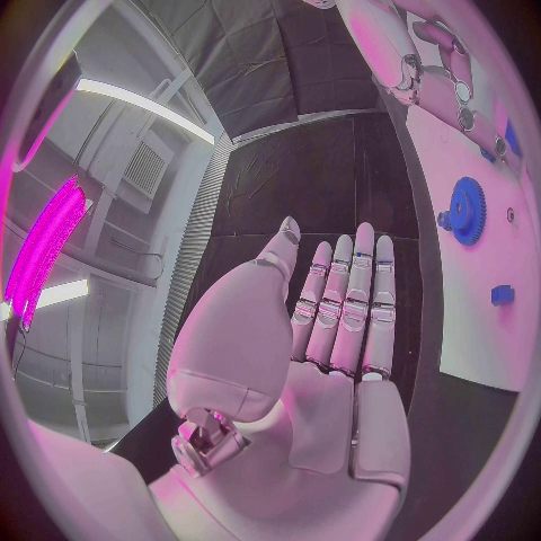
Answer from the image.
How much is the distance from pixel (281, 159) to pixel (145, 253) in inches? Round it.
70 inches.
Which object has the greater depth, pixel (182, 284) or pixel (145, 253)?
Pixel (145, 253).
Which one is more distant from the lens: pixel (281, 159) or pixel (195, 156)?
Pixel (195, 156).
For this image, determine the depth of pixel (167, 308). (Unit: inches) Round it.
45 inches.
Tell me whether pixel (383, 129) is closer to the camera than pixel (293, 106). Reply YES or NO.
YES.
